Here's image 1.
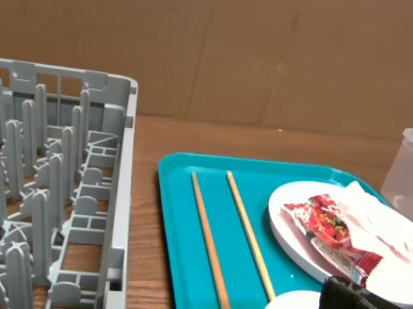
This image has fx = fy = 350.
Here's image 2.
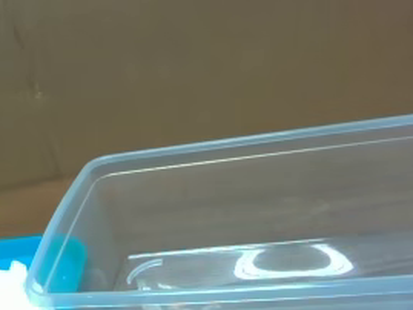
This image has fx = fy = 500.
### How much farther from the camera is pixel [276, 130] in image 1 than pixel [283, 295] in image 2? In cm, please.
44.3 centimeters

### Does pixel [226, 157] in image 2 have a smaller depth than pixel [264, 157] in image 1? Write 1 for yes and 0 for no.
1

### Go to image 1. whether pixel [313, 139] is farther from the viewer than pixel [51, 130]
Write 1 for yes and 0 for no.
1

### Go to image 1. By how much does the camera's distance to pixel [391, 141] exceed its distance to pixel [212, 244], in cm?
around 41.6 centimeters

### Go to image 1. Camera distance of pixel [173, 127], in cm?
around 59.2 centimeters

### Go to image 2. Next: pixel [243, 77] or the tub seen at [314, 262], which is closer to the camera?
the tub seen at [314, 262]

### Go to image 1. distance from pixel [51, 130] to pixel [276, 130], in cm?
around 41.1 centimeters

